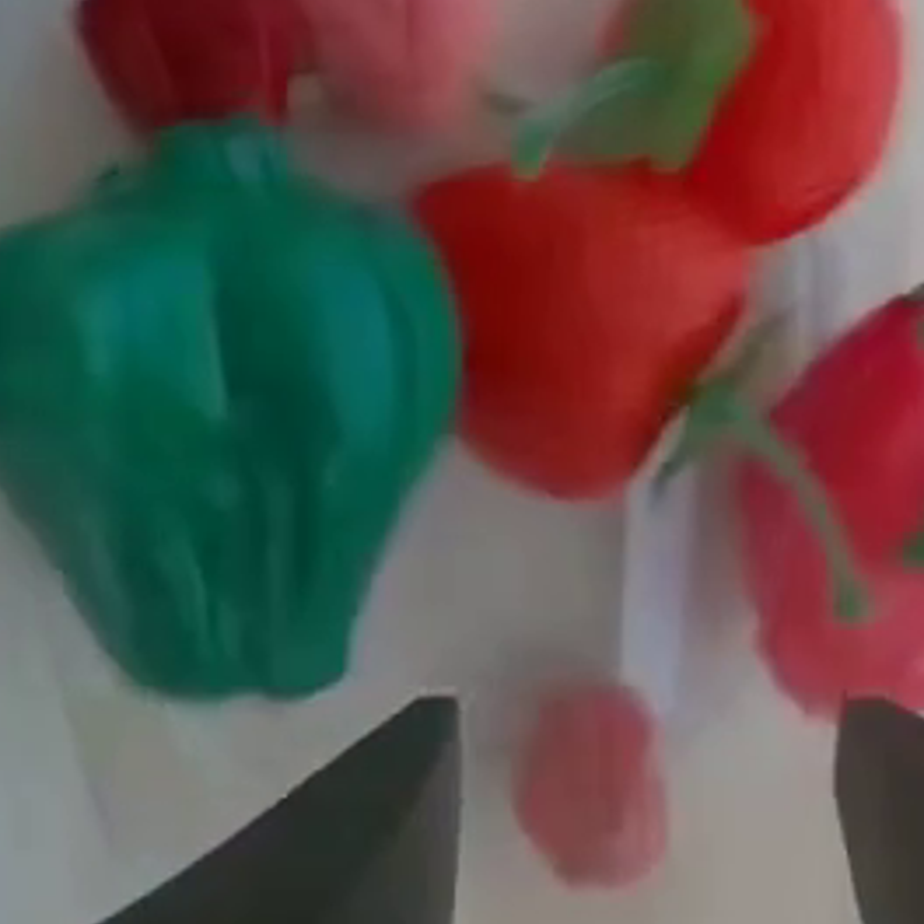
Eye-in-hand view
Operator: gripper aperture needed for the green pepper at 201,428? Tell me briefly.
Robot: Something like 1.8 inches.
